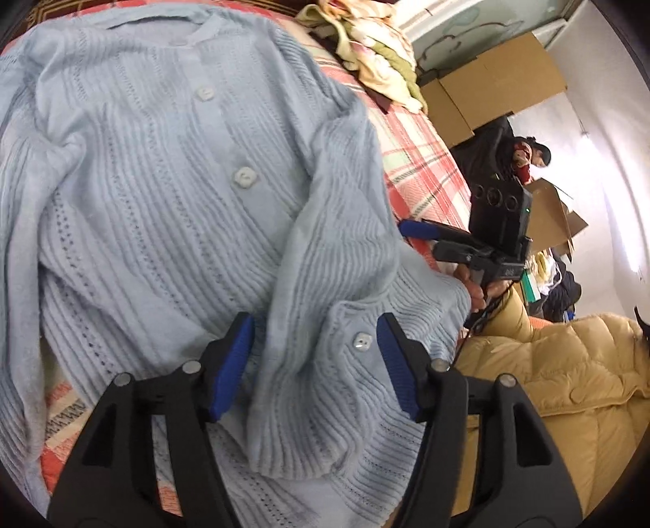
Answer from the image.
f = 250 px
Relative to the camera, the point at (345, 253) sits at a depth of 0.160 m.
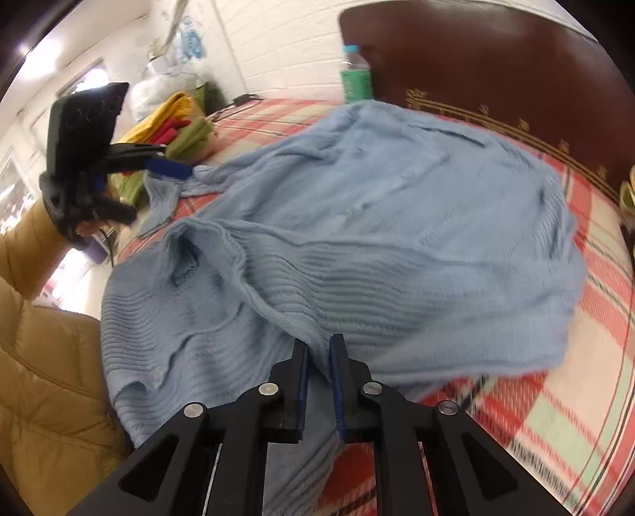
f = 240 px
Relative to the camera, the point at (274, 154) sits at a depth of 0.250 m.
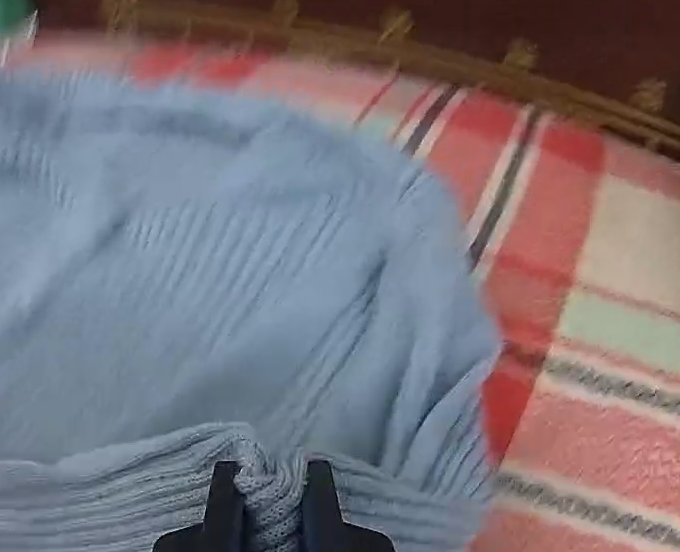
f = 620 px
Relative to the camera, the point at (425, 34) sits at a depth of 0.329 m.
